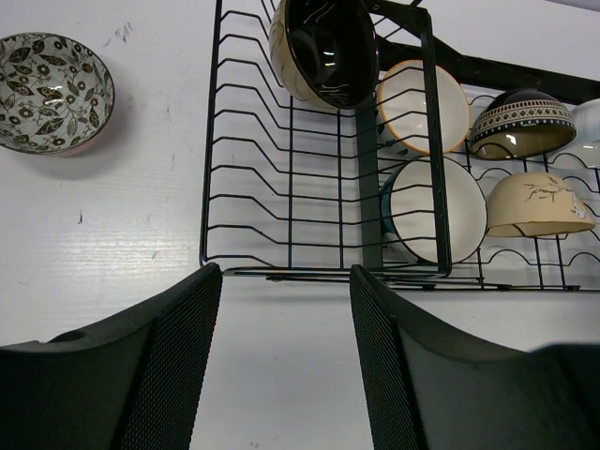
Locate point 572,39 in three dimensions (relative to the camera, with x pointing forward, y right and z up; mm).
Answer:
(594, 447, 307)

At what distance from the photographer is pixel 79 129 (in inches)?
14.38

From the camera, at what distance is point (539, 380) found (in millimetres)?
38

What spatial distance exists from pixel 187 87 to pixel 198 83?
14 mm

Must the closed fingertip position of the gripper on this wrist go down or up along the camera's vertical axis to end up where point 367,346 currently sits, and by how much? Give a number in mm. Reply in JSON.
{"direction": "down", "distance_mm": 20}

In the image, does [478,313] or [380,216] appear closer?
[380,216]

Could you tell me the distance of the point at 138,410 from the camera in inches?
3.02

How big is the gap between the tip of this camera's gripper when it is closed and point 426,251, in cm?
23.3

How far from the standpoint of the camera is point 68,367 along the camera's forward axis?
0.176 feet

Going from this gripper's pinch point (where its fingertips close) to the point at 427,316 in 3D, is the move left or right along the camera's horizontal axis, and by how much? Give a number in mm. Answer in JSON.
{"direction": "right", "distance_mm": 38}

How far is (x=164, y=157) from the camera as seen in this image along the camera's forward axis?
393 mm

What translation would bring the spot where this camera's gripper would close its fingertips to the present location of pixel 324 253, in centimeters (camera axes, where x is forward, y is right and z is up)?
(26.8, 3.6, -1.2)

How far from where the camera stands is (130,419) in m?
0.074

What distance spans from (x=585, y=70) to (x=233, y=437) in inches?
29.00

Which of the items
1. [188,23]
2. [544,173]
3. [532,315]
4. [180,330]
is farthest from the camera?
[532,315]

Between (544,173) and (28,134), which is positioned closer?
(28,134)

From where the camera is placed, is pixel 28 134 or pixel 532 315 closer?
pixel 28 134

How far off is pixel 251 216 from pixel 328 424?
235 mm

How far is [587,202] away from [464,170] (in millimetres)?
264

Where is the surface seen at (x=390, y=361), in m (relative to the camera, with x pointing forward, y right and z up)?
(0.086, 0.022, -0.032)

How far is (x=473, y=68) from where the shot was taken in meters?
0.453

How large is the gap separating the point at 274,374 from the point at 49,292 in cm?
23.1

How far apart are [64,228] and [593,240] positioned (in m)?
0.657

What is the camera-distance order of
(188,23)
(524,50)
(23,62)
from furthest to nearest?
(524,50)
(188,23)
(23,62)

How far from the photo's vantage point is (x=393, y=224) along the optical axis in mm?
347

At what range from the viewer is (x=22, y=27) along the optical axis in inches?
15.04

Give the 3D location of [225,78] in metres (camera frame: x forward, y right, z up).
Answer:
(0.428, -0.086, 0.175)
